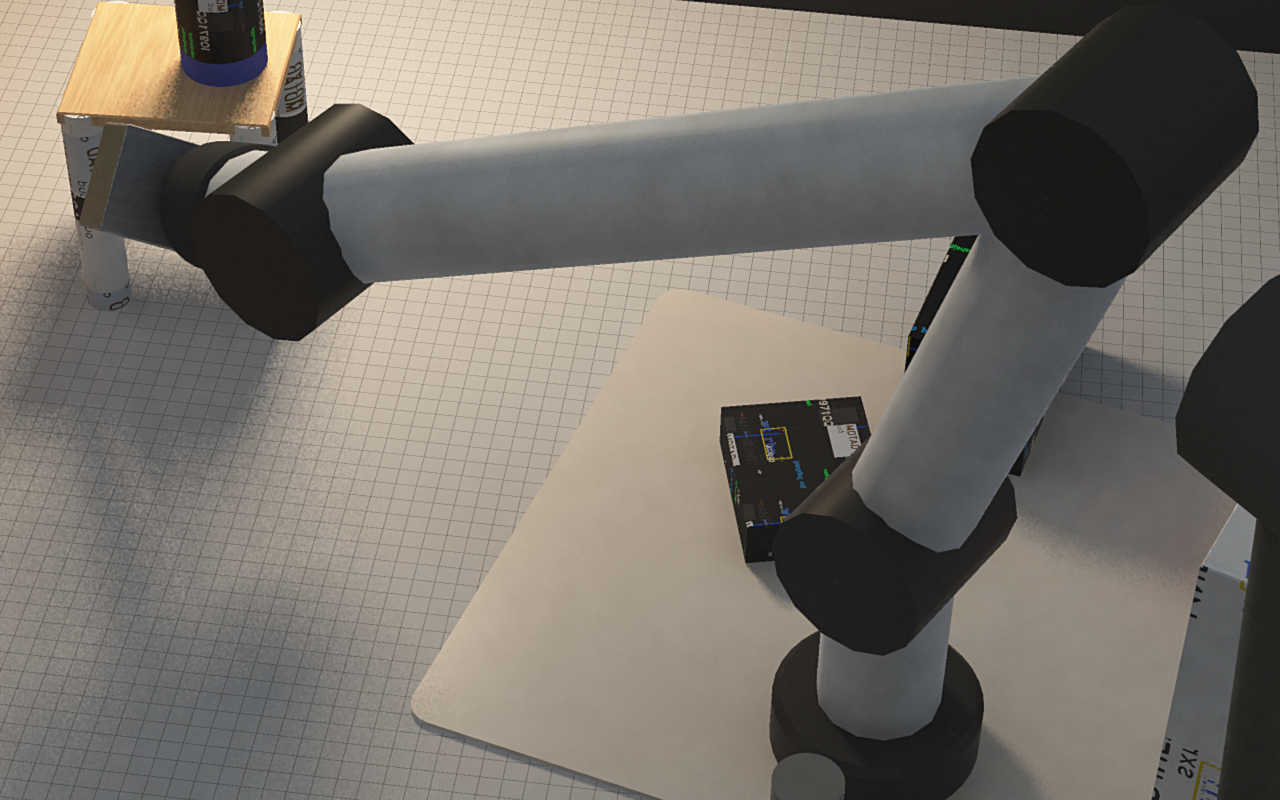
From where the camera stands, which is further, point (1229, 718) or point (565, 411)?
point (565, 411)

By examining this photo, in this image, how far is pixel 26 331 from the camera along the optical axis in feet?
5.33

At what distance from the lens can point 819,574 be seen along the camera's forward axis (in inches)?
51.10

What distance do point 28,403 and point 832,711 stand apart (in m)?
0.49

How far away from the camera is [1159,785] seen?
1.37m

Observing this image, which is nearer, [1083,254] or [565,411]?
[1083,254]

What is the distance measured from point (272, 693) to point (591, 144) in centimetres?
37.0

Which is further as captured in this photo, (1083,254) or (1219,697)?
(1219,697)

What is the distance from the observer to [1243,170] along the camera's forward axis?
174.5cm

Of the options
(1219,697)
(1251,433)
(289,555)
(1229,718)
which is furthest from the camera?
(289,555)

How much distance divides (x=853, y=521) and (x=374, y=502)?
13.80 inches

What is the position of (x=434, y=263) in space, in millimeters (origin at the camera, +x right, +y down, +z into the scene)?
(-89, -59, 1266)

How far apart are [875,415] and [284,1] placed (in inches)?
20.35

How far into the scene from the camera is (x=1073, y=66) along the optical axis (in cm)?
108.8

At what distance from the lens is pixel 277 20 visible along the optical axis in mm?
1611

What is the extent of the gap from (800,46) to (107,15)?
1.472ft

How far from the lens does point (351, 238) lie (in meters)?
1.28

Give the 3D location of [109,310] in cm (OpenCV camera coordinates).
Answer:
(-29.6, -5.0, 163.8)

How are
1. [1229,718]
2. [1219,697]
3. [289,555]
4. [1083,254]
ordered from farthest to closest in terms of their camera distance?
[289,555]
[1219,697]
[1083,254]
[1229,718]

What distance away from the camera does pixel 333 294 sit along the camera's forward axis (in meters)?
1.29

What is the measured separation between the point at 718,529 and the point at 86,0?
607mm

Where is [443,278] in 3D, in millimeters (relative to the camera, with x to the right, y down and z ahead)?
(-111, -69, 1663)

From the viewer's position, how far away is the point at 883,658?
4.366ft
